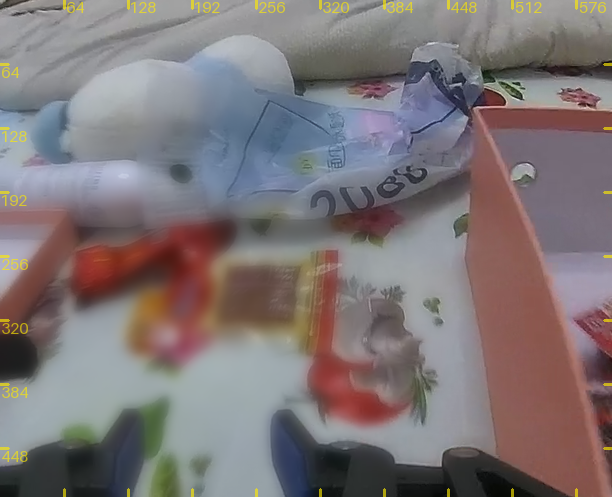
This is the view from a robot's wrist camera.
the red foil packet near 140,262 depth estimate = 15.7 inches
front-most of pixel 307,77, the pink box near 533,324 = The pink box near 533,324
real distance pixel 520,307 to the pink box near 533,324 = 0.8 inches
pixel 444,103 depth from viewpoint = 16.6 inches
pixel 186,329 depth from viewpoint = 14.3 inches
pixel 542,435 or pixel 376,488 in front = Pixel 376,488
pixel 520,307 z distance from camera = 9.5 inches
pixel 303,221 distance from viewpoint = 17.4 inches
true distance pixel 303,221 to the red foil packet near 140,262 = 5.3 inches
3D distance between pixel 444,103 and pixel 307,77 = 10.0 inches
